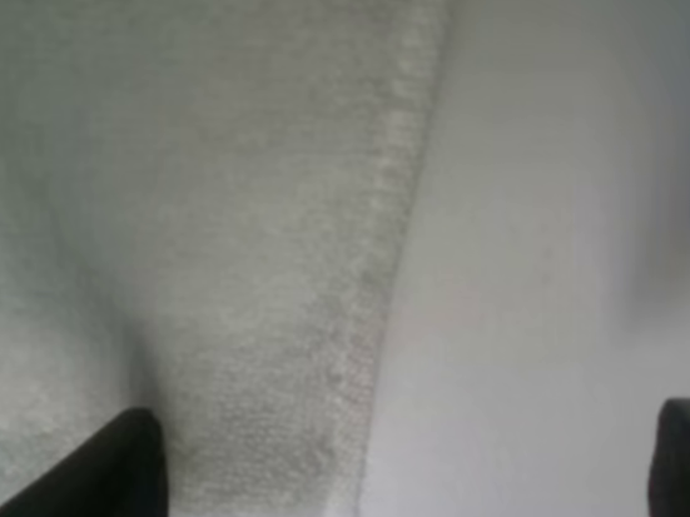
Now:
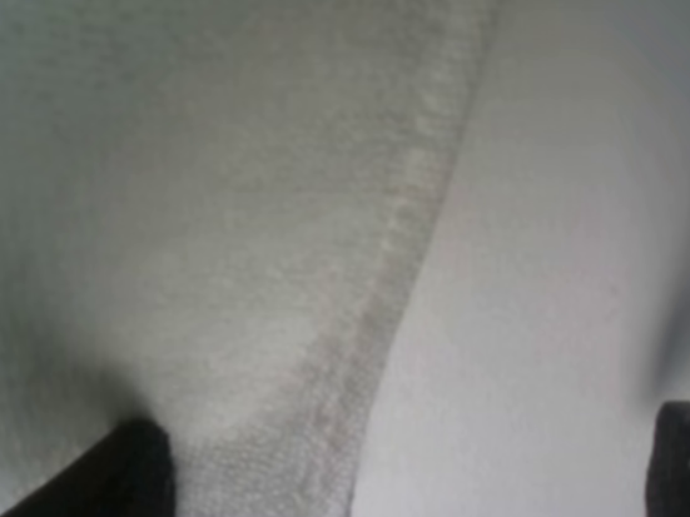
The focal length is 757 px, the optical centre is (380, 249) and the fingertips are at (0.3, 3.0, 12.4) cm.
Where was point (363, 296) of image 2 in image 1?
[359, 255]
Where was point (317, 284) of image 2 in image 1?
[314, 244]
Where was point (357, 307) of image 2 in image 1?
[354, 266]
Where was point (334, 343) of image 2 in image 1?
[335, 303]
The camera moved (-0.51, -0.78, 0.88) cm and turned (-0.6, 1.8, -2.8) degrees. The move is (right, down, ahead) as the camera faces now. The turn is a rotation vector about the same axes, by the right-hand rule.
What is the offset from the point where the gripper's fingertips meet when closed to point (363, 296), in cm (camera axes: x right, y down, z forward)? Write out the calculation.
In image 1: (359, 255)
Lens distortion: small
Without the rotation = (359, 255) rotated by (0.6, -1.8, 2.8) degrees = (335, 245)
Parallax in y = 245 - 296 = -51 px
Pixels from centre = 245 - 249 = -4 px
Depth = (focal length × move down - pixels from centre × move ahead) / parallax = (757 × (-0.78) - (-4) × 0.88) / (-51) = (-590.46 - (-3.52)) / (-51) = -586.94 / (-51) = 11.5 cm
Right of the camera = (x - centre x) × depth / focal length = (363 - 380) × 11.5 / 757 = -0.3 cm
Down from the camera = (y - centre y) × depth / focal length = (296 - 249) × 11.5 / 757 = 0.7 cm
From the fingertips = (right, down, depth) - fingertips = (-0.3, 0.7, 11.5) - (0.3, 3.0, 12.4) = (-0.6, -2.3, -0.9) cm
Would closing now pinch that exact spot? no
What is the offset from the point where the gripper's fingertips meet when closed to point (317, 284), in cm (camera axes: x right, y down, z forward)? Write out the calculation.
In image 1: (314, 244)
Lens distortion: small
Without the rotation = (314, 244) rotated by (0.6, -1.8, 2.8) degrees = (290, 232)
Parallax in y = 232 - 284 = -52 px
Pixels from centre = 232 - 249 = -17 px
Depth = (focal length × move down - pixels from centre × move ahead) / parallax = (757 × (-0.78) - (-17) × 0.88) / (-52) = (-590.46 - (-14.96)) / (-52) = -575.5 / (-52) = 11.1 cm
Right of the camera = (x - centre x) × depth / focal length = (317 - 380) × 11.1 / 757 = -0.9 cm
Down from the camera = (y - centre y) × depth / focal length = (284 - 249) × 11.1 / 757 = 0.5 cm
From the fingertips = (right, down, depth) - fingertips = (-0.9, 0.5, 11.1) - (0.3, 3.0, 12.4) = (-1.2, -2.5, -1.3) cm
Would closing now pinch that exact spot? no
